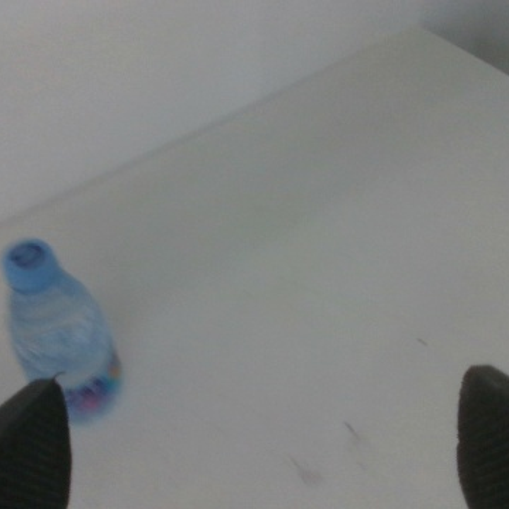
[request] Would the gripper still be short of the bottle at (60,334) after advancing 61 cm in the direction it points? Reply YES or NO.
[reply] NO
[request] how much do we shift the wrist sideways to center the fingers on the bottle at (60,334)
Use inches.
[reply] left: 4.9 in
